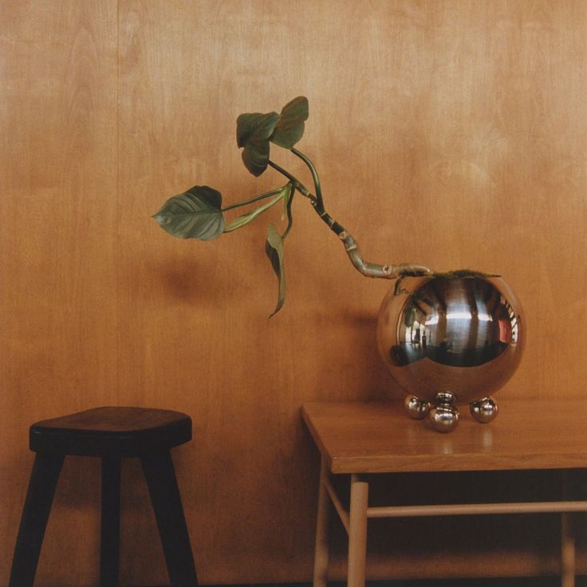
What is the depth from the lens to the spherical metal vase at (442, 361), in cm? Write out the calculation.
Opposite edges: (448, 271), (448, 432)
Actual size across the view ≈ 32.5 cm
Size in the image = 432 - 271 = 161 px
Focal length ≈ 660 px
Distance = focal length · actual size / size in the image = 660 · 32.5 / 161 = 133.2 cm
